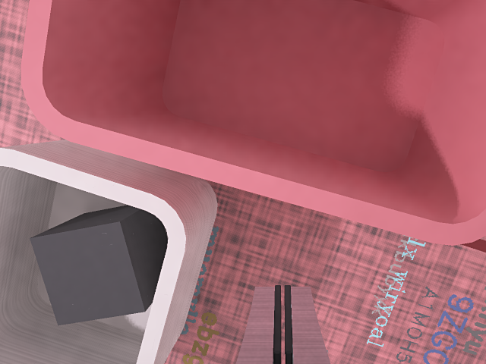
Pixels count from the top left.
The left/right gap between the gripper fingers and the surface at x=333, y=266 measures 3 centimeters right.
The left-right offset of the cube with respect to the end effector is 7 centimeters left.
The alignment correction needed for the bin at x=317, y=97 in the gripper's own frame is 2 centimeters right and 3 centimeters up.
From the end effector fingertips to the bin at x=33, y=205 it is 14 centimeters.
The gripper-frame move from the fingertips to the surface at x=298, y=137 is 1 centimeter right, 2 centimeters up and 9 centimeters forward.
